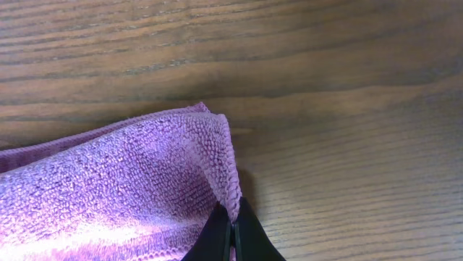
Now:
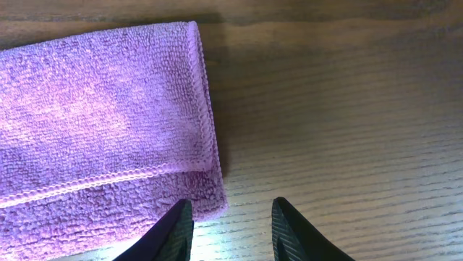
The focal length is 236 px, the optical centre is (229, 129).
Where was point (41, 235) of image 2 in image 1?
out of view
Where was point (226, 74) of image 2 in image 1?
[261, 139]
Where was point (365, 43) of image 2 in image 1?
[385, 107]
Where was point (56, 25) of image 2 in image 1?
[121, 104]
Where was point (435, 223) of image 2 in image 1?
out of view
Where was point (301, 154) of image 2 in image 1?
[332, 209]
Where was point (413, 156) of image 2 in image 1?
[446, 212]
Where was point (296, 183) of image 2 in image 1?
[329, 237]
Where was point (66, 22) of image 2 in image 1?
[129, 102]
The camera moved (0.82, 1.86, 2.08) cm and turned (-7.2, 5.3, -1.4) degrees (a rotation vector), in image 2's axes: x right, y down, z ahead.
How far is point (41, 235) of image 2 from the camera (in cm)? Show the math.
Match in image 1: out of view, so can't triangulate
Depth ≈ 10.8 cm
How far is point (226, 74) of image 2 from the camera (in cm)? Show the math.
Match in image 1: (261, 139)
Lens distortion: small
With the camera's turn undone = (261, 139) rotated by (7.2, -5.3, 1.4) degrees = (239, 110)
Disparity in y = 110 - 74 = 36 px
Pixels from centre = 110 - 129 = -19 px
Depth = (focal length × move down - pixels from centre × move ahead) / disparity = (236 × 1.86 - (-19) × 2.08) / 36 = (438.96 - (-39.52)) / 36 = 478.48 / 36 = 13.3 cm
